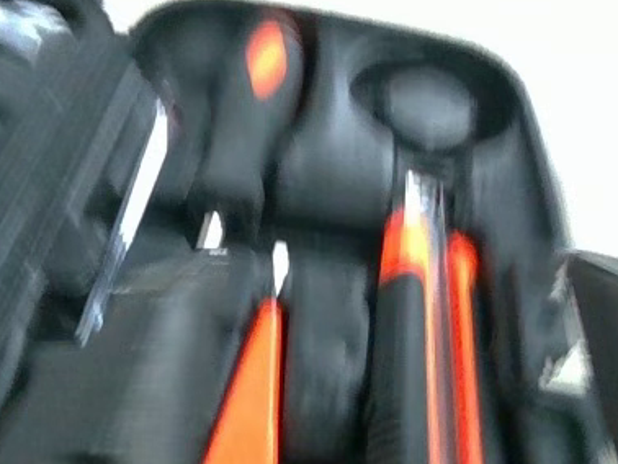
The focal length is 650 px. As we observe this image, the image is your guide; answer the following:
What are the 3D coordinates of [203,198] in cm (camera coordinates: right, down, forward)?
(-2.9, -0.9, 18.4)

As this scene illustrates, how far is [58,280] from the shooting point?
6.33 inches

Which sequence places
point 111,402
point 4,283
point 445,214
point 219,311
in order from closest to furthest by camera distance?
point 111,402
point 219,311
point 4,283
point 445,214

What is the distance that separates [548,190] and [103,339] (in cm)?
15.7

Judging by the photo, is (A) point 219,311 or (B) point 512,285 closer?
(A) point 219,311

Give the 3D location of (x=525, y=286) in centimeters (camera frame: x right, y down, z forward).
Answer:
(5.8, 1.5, 17.0)

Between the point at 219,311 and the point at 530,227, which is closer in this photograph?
the point at 219,311

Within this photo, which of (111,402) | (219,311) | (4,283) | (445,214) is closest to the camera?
(111,402)

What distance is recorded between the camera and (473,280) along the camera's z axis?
0.177 m

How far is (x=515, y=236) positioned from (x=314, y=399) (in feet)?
0.252

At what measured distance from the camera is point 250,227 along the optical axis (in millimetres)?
183

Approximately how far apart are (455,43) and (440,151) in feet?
0.147

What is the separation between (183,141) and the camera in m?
0.203

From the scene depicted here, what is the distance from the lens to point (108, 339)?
71 millimetres

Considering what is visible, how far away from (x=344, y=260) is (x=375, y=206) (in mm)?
20

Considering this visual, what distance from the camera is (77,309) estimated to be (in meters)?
0.160

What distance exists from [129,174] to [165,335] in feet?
0.407

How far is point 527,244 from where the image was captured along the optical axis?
0.594 feet

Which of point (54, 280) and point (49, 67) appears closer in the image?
point (54, 280)

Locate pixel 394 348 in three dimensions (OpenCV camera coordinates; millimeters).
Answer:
(20, 28, 152)

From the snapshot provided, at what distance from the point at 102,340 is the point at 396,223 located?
4.82 inches

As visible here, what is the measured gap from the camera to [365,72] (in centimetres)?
22.5

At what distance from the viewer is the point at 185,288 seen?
8.1cm
